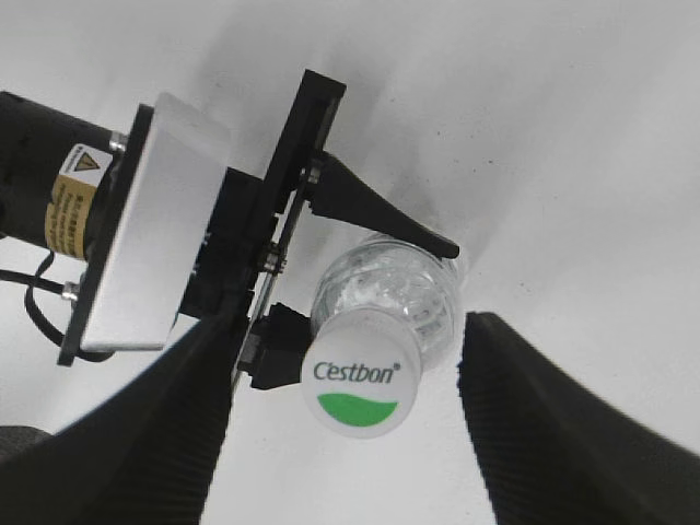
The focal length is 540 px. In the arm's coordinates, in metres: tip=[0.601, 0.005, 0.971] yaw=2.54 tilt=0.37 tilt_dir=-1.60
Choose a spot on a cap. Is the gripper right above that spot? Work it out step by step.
Cap: pixel (361, 384)
Going straight down, the gripper lands at: (358, 336)
Offset right in the image ≈ 0.001 m
Offset up in the image ≈ -0.012 m
Image right, in the arm's axes = (cos(yaw), sin(yaw)) = (cos(2.54), sin(2.54)) = (-0.824, 0.566)
Image up, in the arm's axes = (-sin(yaw), cos(yaw)) = (-0.566, -0.824)
Move = offset right × image right + offset up × image up = 0.001 × (-0.824, 0.566) + (-0.012) × (-0.566, -0.824) = (0.006, 0.010) m
New position = tip + move = (0.601, 0.005) + (0.006, 0.010) = (0.607, 0.015) m
Distance to move = √(0.006² + 0.010²) = 0.012 m
Lined up (within 0.02 m)? 0.012 < 0.02, so yes
